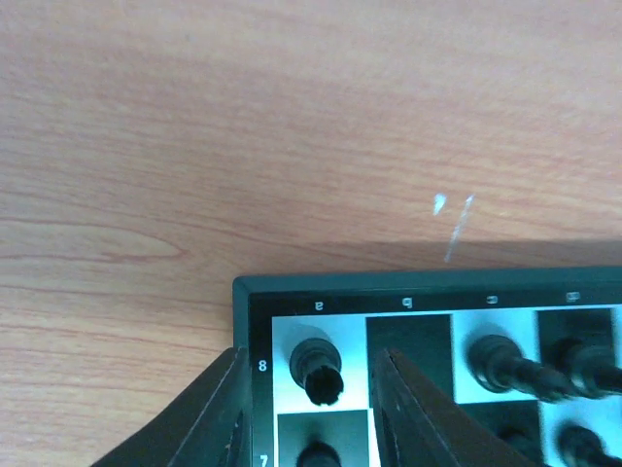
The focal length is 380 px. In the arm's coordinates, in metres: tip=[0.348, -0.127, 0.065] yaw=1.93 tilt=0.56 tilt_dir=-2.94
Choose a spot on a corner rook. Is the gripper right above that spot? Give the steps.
Corner rook: pixel (316, 371)
Where the gripper would land: (307, 359)
Error right in the image: about 0.002 m
Error up in the image: about -0.002 m
Image right, in the arm's axes = (cos(yaw), sin(yaw)) = (cos(1.93), sin(1.93)) = (-0.352, 0.936)
Image up, in the arm's axes = (-sin(yaw), cos(yaw)) = (-0.936, -0.352)
Move = error right * image right + error up * image up = 0.002 * (-0.352, 0.936) + (-0.002) * (-0.936, -0.352) = (0.001, 0.003) m
New position = tip + move = (0.348, -0.127) + (0.001, 0.003) = (0.349, -0.124) m
Length of the move = sqrt(0.001^2 + 0.003^2) = 0.003 m
Lined up (within 0.02 m)? 0.003 < 0.02, so yes
